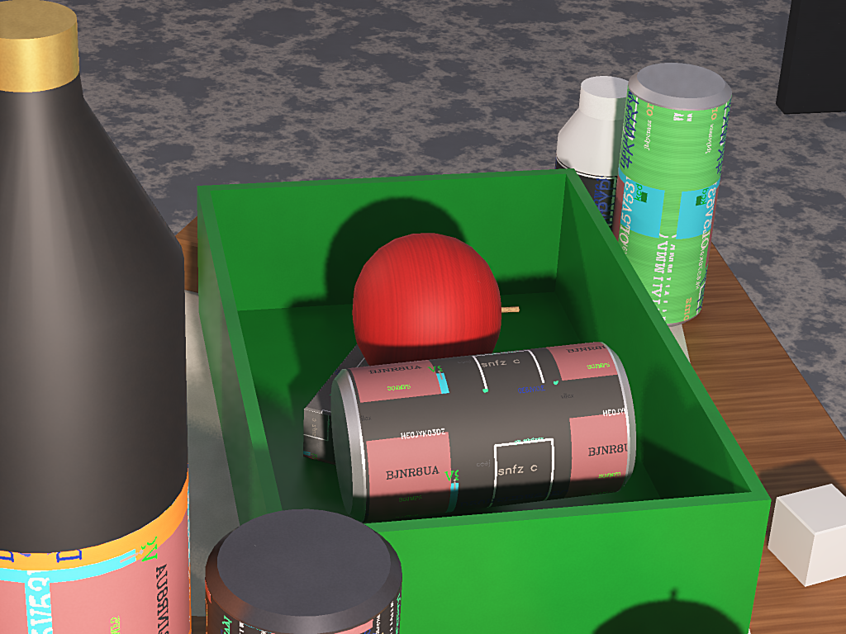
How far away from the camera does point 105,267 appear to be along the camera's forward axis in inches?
21.62

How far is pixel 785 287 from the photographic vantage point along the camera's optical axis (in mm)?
2700

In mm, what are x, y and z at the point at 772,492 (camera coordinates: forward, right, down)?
(894, 164, 82)

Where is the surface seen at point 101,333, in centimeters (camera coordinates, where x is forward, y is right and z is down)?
(54.9, -9.3, 0.5)

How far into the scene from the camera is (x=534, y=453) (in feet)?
2.610

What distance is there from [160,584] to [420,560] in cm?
15.3

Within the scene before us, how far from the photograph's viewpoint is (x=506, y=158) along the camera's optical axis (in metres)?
3.019

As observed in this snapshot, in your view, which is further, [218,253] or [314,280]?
[314,280]

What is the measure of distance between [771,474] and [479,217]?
212 millimetres

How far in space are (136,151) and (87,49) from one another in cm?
42.1

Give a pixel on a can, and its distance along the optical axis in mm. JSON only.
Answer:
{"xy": [671, 181], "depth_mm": 971}

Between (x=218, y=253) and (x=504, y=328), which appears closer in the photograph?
(x=218, y=253)

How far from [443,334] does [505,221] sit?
174mm

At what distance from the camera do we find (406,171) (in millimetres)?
2964

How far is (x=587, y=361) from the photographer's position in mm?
811

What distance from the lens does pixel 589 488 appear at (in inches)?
32.06

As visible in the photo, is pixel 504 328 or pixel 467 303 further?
pixel 504 328

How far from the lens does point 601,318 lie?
0.957m
